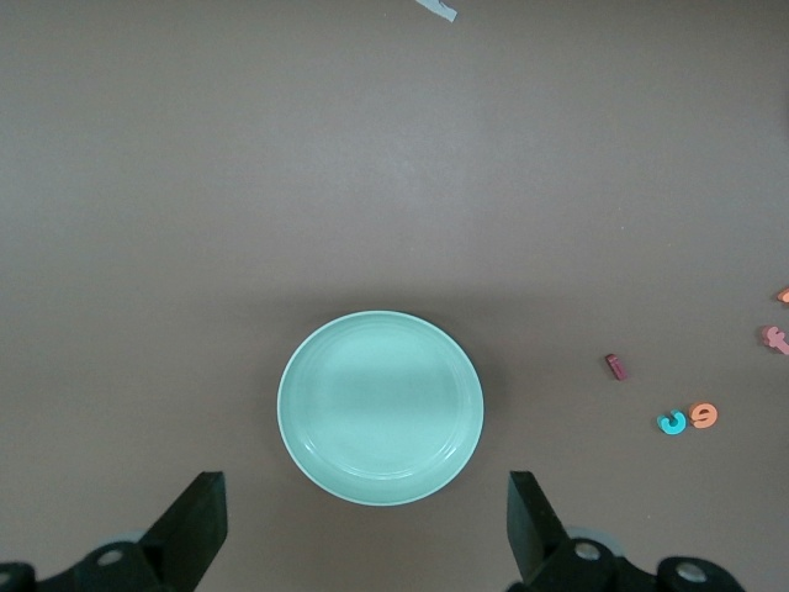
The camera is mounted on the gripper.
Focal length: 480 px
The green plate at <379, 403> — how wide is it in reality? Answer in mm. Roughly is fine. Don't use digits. one hundred ninety-seven millimetres
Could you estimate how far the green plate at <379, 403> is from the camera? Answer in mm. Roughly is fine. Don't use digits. four hundred eighty-one millimetres
